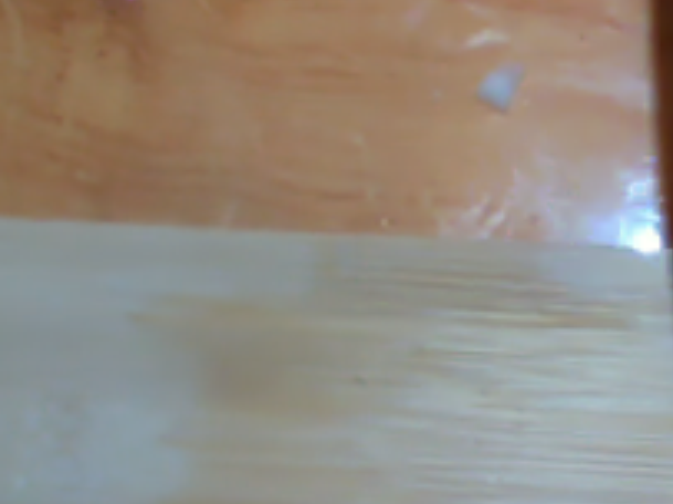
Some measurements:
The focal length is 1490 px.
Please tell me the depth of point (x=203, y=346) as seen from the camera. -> The camera is 30.7 cm from point (x=203, y=346).
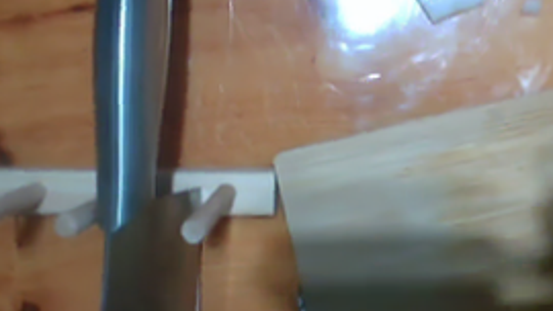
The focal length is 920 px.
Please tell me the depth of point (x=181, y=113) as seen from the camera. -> The camera is 42.1 cm from point (x=181, y=113).
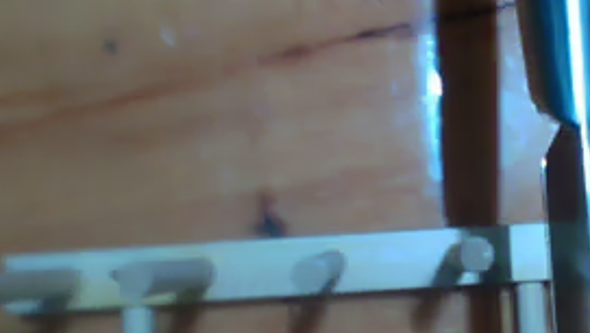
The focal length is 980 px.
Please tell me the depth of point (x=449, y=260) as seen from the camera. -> The camera is 32.2 cm from point (x=449, y=260).
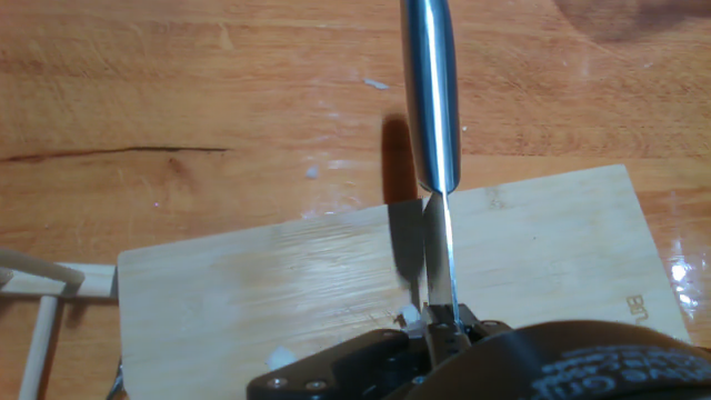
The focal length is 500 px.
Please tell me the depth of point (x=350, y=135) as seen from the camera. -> The camera is 36.6 cm from point (x=350, y=135).
